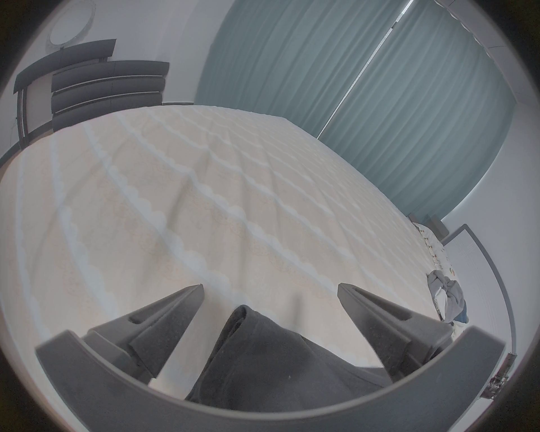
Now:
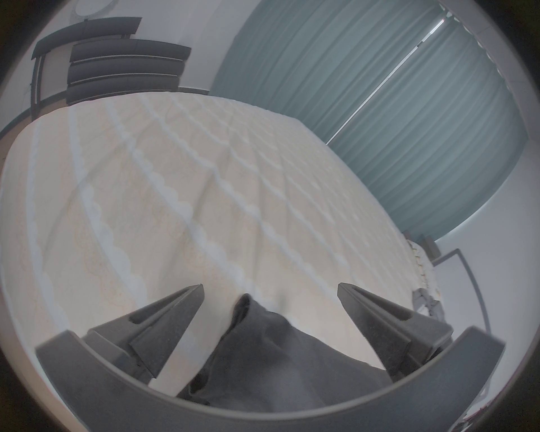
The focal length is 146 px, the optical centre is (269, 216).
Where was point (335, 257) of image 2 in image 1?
[338, 251]
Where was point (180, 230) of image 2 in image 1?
[154, 242]
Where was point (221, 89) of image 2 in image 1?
[205, 100]
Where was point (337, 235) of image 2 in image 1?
[337, 227]
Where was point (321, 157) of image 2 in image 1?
[312, 150]
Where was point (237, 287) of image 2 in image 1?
[221, 299]
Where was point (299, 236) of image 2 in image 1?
[293, 233]
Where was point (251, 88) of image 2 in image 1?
[234, 94]
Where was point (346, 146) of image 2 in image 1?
[337, 137]
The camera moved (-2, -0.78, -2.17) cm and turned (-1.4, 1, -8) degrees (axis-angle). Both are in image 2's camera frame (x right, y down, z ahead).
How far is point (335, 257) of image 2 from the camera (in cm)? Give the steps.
In image 1: (338, 251)
Lens distortion: small
With the camera's turn undone = (338, 251) rotated by (1.4, -1, 8) degrees = (329, 256)
Disparity in x = 329 − 335 = -6 px, too small to triangulate
Depth ≈ 24.7 cm
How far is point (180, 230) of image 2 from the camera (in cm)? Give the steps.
In image 1: (154, 242)
Lens distortion: too large to triangulate
Depth ≈ 13.0 cm
